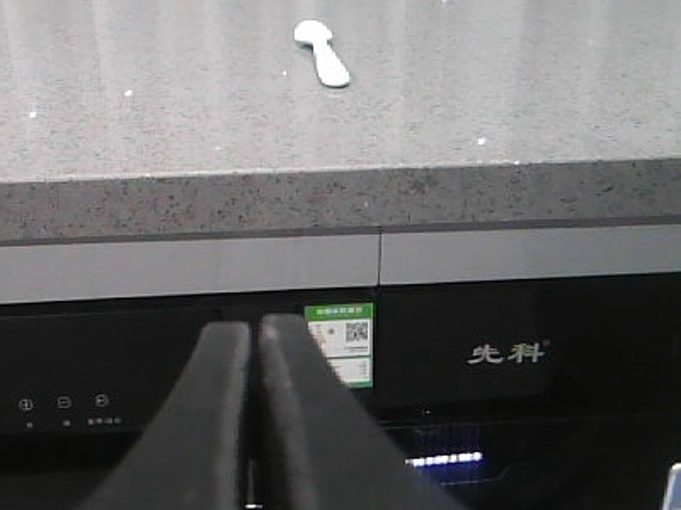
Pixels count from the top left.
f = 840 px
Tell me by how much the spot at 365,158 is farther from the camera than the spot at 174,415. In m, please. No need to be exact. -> About 0.41 metres further away.
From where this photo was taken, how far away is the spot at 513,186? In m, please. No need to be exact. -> Estimated at 0.51 metres.
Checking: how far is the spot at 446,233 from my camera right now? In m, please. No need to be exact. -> It's about 0.53 metres away.
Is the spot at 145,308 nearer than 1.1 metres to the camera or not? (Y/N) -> Y
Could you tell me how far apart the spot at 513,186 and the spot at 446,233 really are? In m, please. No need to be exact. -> Around 0.05 metres.
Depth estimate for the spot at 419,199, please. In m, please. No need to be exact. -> Estimated at 0.51 metres.
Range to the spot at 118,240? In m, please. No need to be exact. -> It's roughly 0.50 metres from the lens.
